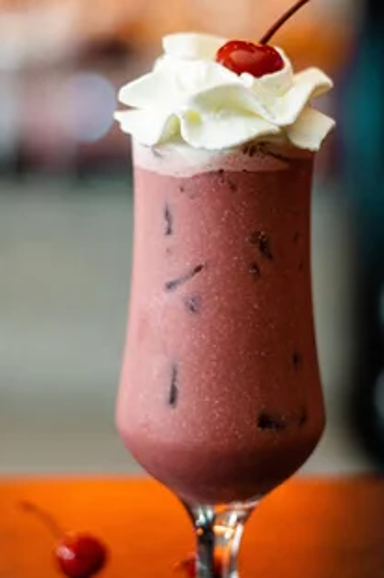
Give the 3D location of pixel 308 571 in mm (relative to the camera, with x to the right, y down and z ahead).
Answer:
(71, 172, 1020)

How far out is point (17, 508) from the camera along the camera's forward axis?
3.82 feet

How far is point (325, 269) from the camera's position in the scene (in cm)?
278

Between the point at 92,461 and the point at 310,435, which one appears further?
the point at 92,461

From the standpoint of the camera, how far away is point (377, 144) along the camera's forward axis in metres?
2.71

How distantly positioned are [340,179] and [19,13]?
61cm

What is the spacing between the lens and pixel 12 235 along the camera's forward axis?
2813mm

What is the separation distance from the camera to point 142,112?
0.89 m

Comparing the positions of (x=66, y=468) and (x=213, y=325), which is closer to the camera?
(x=213, y=325)

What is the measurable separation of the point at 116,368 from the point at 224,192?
1992 millimetres

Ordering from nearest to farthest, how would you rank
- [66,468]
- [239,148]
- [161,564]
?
[239,148] → [161,564] → [66,468]

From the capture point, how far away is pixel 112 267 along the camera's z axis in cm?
284

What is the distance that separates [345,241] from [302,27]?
0.37 metres

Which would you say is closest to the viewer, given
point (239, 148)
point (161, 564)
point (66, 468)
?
point (239, 148)

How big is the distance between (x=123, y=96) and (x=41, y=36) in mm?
1936

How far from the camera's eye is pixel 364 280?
274cm

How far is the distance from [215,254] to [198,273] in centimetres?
1

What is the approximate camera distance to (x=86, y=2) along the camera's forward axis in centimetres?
282

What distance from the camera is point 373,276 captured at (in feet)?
8.97

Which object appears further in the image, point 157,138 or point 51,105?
point 51,105

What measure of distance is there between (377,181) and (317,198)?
0.10 meters

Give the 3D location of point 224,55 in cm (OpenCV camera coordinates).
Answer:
(2, -13, 90)

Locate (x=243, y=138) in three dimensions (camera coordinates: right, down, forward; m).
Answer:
(0.03, -0.08, 0.86)
